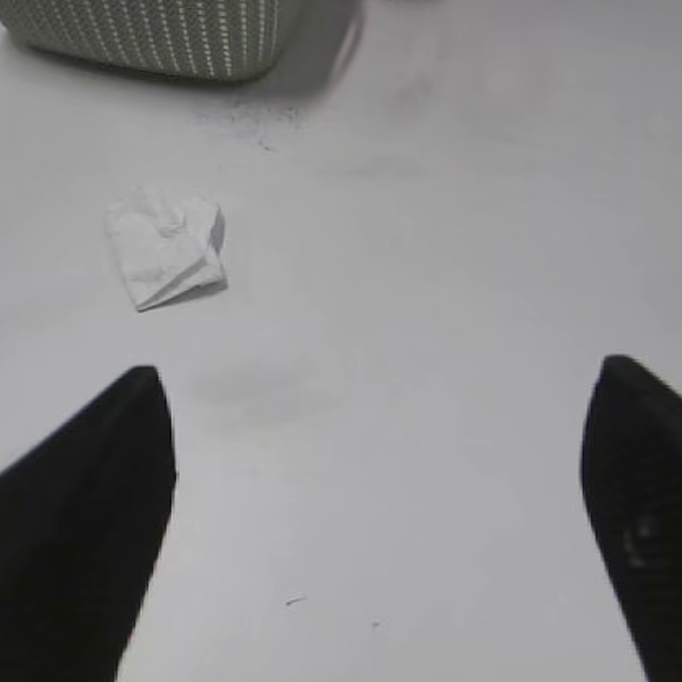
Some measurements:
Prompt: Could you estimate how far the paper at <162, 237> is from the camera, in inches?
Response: Around 15.8 in.

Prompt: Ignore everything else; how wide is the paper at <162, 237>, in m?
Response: Best guess: 0.051 m.

